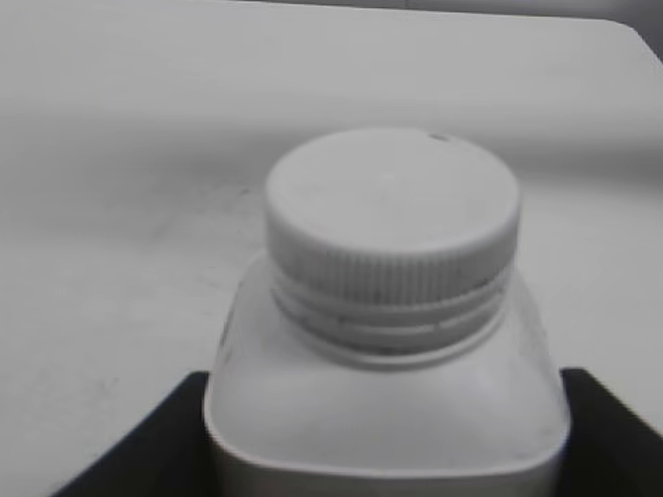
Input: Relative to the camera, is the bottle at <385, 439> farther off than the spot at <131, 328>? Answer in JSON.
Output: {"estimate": false}
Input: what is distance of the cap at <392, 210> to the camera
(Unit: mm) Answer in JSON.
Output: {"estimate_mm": 93}
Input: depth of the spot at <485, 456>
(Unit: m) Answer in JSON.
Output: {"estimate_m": 0.094}
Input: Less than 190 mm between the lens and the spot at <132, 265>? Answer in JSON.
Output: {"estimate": false}
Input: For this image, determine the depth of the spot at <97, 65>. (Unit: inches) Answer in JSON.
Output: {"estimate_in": 18.1}
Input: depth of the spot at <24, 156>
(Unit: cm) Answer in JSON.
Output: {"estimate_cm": 36.1}
